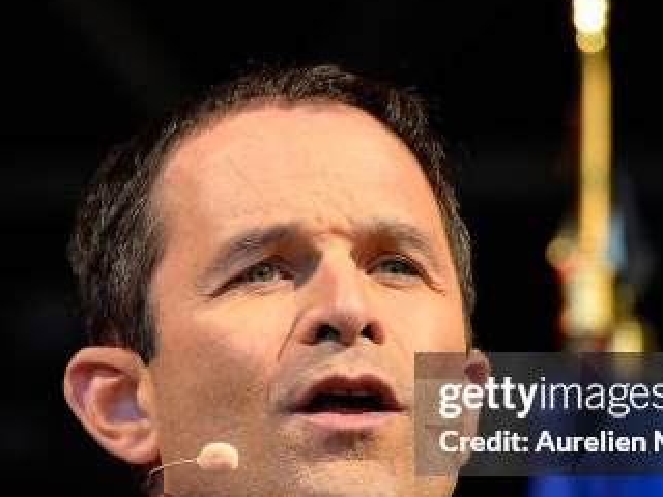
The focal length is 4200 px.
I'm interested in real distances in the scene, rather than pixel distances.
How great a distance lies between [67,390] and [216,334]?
1.17 ft

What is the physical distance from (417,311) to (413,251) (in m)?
0.08

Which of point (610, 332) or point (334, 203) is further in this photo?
point (610, 332)

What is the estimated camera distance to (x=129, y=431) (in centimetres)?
393

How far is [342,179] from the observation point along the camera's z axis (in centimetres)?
382

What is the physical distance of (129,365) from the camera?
3926 millimetres

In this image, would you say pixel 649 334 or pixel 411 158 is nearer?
pixel 411 158

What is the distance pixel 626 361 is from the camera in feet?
13.7

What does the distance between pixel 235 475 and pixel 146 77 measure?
6.81 ft

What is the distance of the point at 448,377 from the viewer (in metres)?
3.78

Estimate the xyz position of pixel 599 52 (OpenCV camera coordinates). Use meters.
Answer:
(0.36, -0.26, 5.65)

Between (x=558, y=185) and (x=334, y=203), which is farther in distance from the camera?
(x=558, y=185)

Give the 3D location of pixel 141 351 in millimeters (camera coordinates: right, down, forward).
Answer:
(-176, 95, 3887)

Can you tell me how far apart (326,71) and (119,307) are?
30cm

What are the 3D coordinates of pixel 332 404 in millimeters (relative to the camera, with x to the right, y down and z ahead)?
(1, 135, 3632)

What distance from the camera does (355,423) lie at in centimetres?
356

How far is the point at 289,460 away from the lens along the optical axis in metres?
3.58

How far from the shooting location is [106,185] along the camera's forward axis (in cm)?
409

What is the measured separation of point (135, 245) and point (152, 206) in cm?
4

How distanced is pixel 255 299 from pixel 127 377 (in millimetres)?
265

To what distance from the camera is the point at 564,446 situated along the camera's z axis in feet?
13.6
